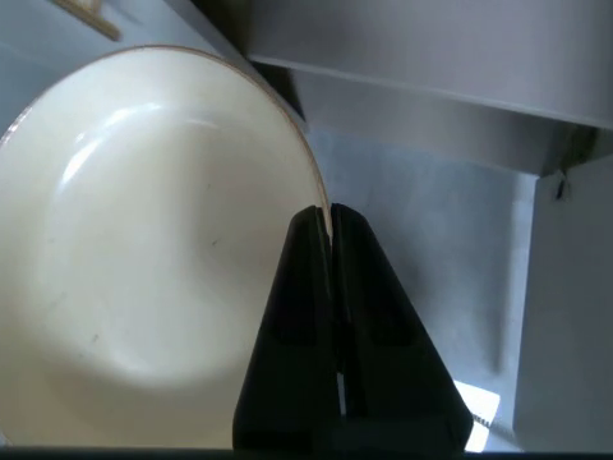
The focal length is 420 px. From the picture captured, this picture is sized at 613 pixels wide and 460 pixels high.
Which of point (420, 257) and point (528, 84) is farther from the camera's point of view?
point (420, 257)

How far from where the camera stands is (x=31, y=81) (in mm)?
661

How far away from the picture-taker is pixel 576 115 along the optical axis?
37.0cm

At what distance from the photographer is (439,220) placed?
31.18 inches

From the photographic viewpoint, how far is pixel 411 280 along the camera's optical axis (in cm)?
81.9

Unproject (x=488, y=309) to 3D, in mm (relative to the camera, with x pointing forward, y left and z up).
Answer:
(791, -342, -150)

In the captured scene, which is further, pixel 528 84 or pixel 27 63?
pixel 27 63

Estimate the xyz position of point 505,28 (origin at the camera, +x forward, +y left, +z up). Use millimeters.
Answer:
(377, -179, 182)

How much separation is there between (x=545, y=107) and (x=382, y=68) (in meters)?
0.152

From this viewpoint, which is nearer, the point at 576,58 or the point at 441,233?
the point at 576,58

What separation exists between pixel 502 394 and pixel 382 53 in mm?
701

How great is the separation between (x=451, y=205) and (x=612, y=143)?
34.0 cm

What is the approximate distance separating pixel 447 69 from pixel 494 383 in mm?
651

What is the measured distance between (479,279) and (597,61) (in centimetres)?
49.5

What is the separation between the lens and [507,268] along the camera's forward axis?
77.4cm

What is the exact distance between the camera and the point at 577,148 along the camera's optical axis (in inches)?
20.91

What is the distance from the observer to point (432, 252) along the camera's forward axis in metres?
0.803

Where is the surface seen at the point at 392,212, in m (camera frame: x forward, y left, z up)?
(0.811, -0.166, 0.033)

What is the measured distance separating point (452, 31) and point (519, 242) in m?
0.496

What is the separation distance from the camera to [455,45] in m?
0.387

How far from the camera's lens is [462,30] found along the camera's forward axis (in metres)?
0.385
